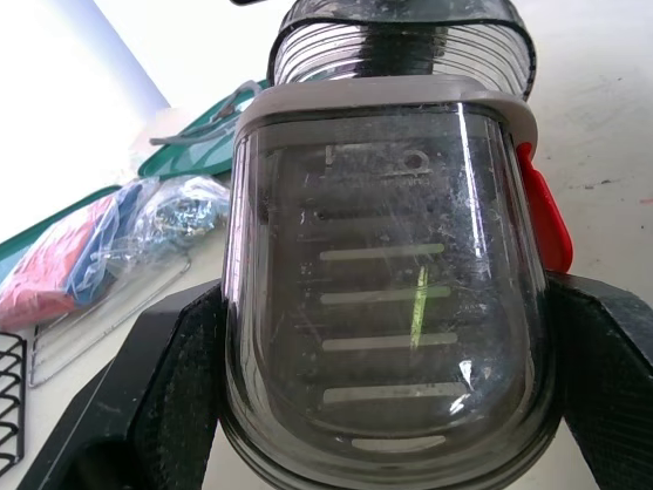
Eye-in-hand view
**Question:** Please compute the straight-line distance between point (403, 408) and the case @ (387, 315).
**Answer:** Around 0.6 in, point to point.

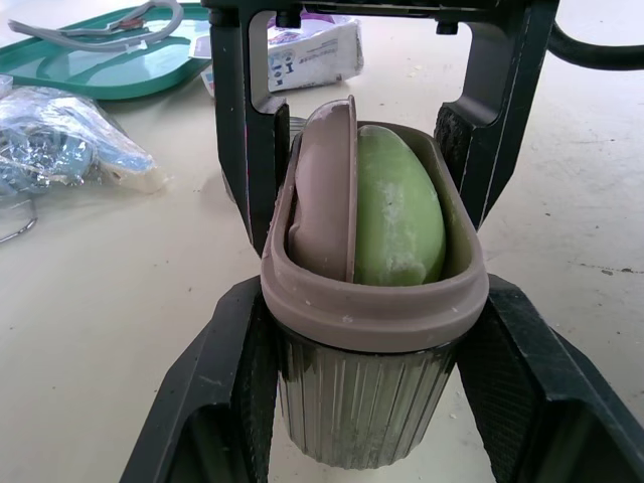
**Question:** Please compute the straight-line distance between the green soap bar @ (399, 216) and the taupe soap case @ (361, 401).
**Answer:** Around 1.5 in, point to point.

